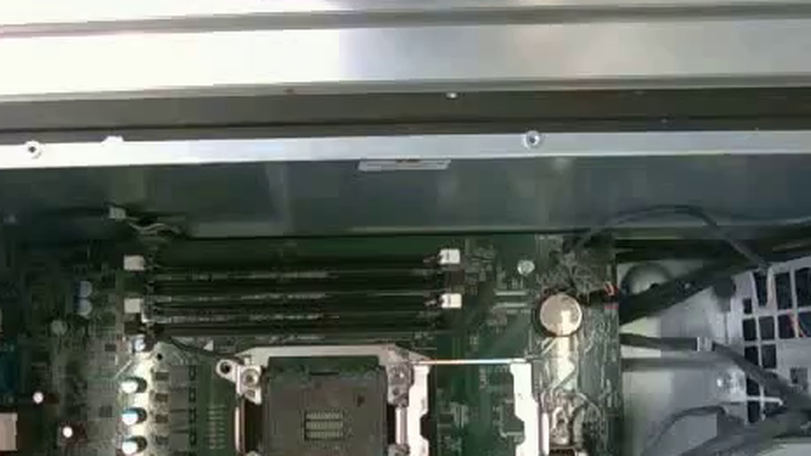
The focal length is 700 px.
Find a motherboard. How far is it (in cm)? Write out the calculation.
Pixel: (168, 371)
Edge pixels: (17, 443), (618, 439)
Size in pixels = sqrt((618 - 17)^2 + (443 - 439)^2) = 601 px
Physical size: about 28.1 cm
Depth = focal length * physical size / size in pixels = 700 * 28.1 / 601 = 32.7 cm
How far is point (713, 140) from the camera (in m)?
0.189
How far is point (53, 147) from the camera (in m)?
0.192
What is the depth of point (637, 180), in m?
0.253
